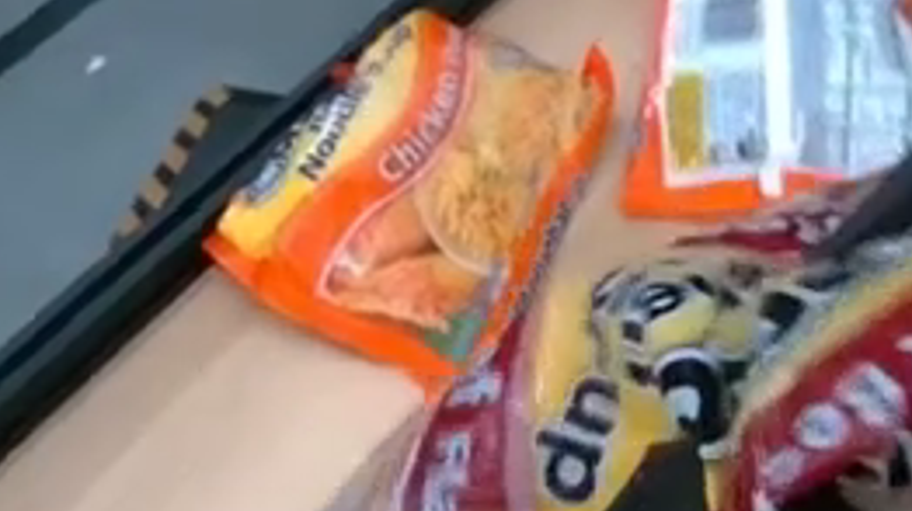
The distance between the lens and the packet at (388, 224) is 37.0 cm.
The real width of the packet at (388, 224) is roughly 8.9 cm.
